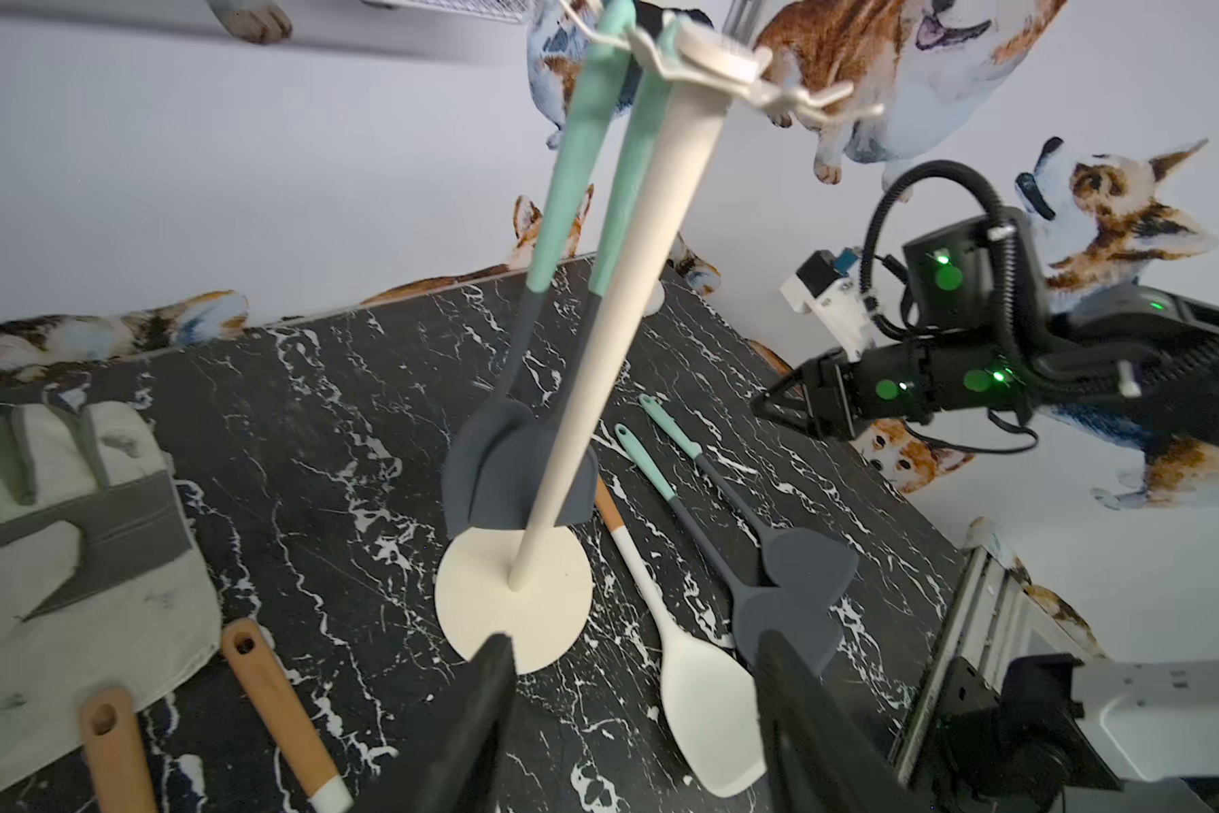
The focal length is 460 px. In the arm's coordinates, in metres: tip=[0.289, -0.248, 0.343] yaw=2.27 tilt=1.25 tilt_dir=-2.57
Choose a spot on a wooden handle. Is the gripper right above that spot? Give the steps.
Wooden handle: pixel (106, 716)
Going straight down, the gripper lands at: (474, 802)
Offset right in the image ≈ -0.227 m
Offset up in the image ≈ 0.033 m
Image right, in the arm's axes = (cos(yaw), sin(yaw)) = (cos(2.27), sin(2.27)) = (-0.644, 0.765)
Image up, in the arm's axes = (-sin(yaw), cos(yaw)) = (-0.765, -0.644)
Move = offset right * image right + offset up * image up = -0.227 * (-0.644, 0.765) + 0.033 * (-0.765, -0.644) = (0.121, -0.195) m
Goal = tip + move = (0.289, -0.248) + (0.121, -0.195) = (0.410, -0.443) m
Distance to move = sqrt(0.121^2 + (-0.195)^2) = 0.229 m
Lined up (within 0.02 m)? 0.229 >= 0.02, so no
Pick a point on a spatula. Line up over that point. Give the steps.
Spatula: pixel (768, 607)
Going straight down, the gripper lands at: (474, 802)
Offset right in the image ≈ 0.264 m
Offset up in the image ≈ 0.153 m
Image right, in the arm's axes = (cos(yaw), sin(yaw)) = (cos(2.27), sin(2.27)) = (-0.644, 0.765)
Image up, in the arm's axes = (-sin(yaw), cos(yaw)) = (-0.765, -0.644)
Move = offset right * image right + offset up * image up = 0.264 * (-0.644, 0.765) + 0.153 * (-0.765, -0.644) = (-0.287, 0.103) m
Goal = tip + move = (0.289, -0.248) + (-0.287, 0.103) = (0.002, -0.145) m
Distance to move = sqrt((-0.287)^2 + 0.103^2) = 0.305 m
Lined up to begin with (within 0.02 m)? 0.305 >= 0.02, so no
